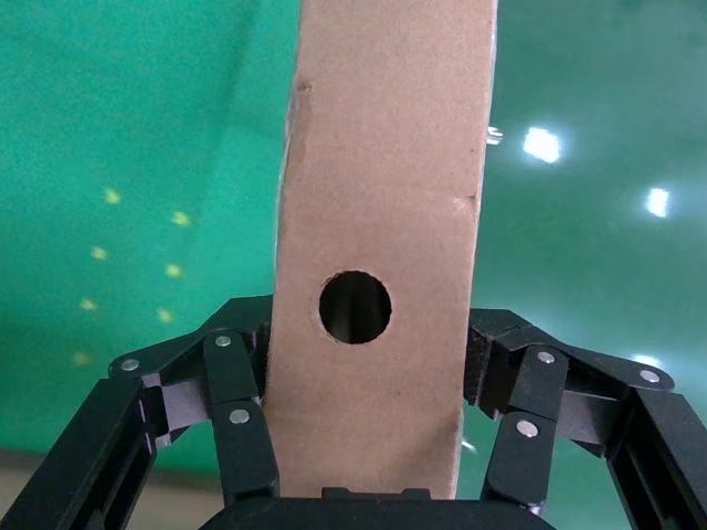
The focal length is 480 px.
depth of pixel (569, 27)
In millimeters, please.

766 millimeters

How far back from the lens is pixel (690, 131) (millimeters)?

857 millimeters

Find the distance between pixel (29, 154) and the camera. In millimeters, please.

449 millimeters

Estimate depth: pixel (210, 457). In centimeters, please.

49.1 centimeters

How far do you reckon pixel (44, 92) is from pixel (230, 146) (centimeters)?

18.8 centimeters

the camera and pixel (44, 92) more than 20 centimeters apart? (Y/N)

Y

